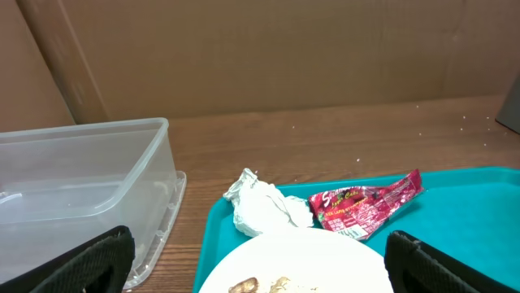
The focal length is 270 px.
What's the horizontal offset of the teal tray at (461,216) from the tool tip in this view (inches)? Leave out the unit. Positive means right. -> 9
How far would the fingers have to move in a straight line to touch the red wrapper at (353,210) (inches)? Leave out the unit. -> 9
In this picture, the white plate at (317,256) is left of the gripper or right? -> right
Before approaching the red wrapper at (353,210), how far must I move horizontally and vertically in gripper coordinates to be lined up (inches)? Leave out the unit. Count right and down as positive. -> [4, 5]
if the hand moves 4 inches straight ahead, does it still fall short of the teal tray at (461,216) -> Yes.
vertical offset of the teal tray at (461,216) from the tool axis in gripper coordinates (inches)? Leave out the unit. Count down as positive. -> 5
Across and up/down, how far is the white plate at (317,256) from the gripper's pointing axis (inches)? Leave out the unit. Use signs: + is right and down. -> [2, 5]
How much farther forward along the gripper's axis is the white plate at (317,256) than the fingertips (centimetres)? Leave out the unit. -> 11
